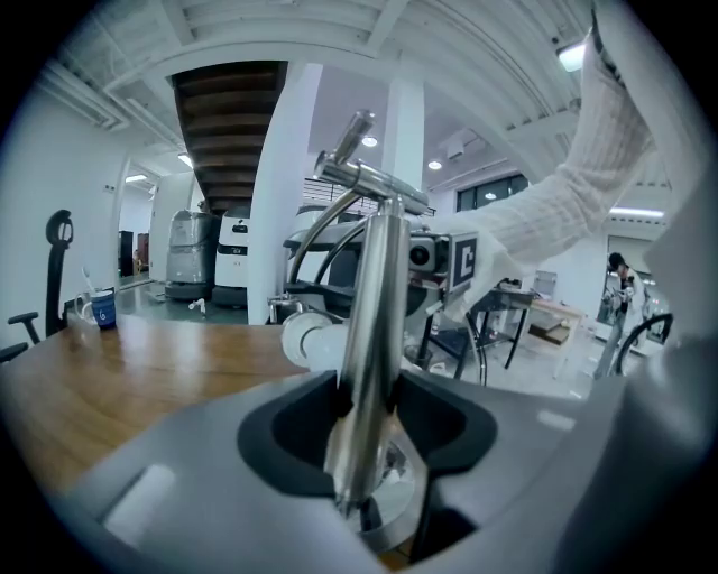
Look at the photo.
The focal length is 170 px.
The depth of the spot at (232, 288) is 4.7 feet.
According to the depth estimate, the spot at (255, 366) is 0.9 feet from the camera.
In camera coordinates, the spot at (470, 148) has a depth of 12.9 feet.
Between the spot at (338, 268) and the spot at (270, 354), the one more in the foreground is the spot at (270, 354).
